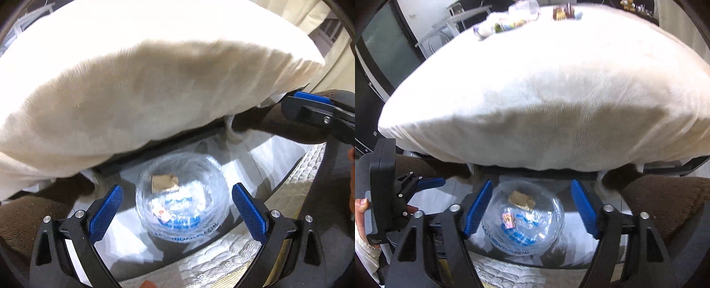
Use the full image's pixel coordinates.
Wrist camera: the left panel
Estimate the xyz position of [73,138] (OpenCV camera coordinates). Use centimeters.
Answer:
(-10.0, -0.9, 10.3)

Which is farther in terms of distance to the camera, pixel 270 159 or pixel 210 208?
pixel 270 159

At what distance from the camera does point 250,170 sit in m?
0.480

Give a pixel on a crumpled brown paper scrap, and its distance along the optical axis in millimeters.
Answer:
(164,183), 378 millimeters

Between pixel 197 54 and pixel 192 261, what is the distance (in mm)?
400

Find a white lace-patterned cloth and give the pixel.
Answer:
[222,261]

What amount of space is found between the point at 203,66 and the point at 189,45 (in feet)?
0.088

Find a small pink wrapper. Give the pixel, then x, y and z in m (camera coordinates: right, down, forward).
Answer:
[161,213], at (-0.048, 0.182, 0.352)

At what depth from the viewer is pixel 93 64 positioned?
0.212 ft

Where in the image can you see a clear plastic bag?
[184, 199]

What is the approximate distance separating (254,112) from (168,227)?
0.405 m

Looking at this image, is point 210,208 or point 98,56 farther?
point 210,208

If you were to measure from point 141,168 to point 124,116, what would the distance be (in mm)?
337

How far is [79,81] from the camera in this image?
67 millimetres

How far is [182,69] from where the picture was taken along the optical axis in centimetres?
10.2

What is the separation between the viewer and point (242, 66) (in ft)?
0.406

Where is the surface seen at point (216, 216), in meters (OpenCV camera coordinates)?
(0.103, 0.187, 0.335)

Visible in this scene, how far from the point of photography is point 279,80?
18.3cm

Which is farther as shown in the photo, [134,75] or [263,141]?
[263,141]

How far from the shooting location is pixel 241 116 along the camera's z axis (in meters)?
0.408

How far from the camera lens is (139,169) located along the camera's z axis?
433 mm
